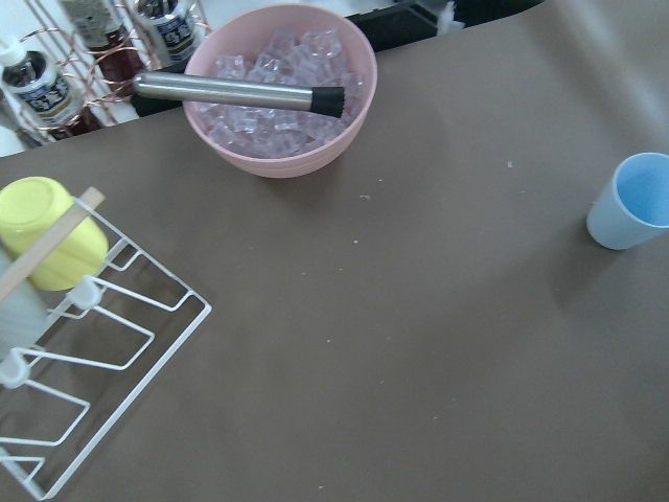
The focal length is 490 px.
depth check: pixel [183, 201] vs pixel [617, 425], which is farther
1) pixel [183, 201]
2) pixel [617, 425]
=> 1)
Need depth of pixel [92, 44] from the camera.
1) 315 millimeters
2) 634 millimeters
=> 2)
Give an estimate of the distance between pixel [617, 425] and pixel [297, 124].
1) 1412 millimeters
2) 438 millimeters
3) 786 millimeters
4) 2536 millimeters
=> 2)
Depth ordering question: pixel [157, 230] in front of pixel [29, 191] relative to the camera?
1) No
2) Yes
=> 1)
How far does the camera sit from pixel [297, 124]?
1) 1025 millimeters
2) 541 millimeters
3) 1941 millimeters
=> 2)
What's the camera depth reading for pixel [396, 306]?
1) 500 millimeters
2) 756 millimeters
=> 1)
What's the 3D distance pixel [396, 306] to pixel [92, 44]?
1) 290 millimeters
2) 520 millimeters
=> 2)
